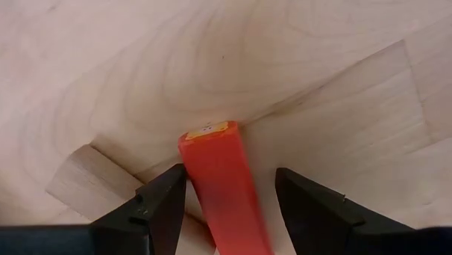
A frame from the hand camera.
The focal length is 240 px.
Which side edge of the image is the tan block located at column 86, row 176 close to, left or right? left
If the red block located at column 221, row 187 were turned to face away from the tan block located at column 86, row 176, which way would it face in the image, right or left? right
